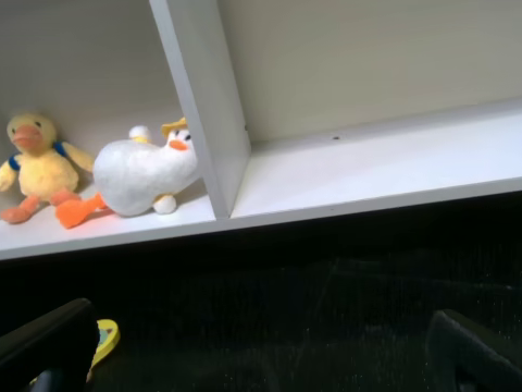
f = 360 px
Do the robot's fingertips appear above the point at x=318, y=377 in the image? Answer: Yes.
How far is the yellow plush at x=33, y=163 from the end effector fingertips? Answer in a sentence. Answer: The fingertips are 434 millimeters from the yellow plush at x=33, y=163.
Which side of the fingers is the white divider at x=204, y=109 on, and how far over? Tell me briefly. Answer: Estimate: 55 millimeters to the left.
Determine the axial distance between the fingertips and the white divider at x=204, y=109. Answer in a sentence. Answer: The white divider at x=204, y=109 is 220 millimeters ahead.
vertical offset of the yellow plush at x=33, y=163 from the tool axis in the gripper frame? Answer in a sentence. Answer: The up/down move of the end effector in its own frame that lines it up with the yellow plush at x=33, y=163 is 90 millimeters down.
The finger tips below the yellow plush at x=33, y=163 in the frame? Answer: Yes.
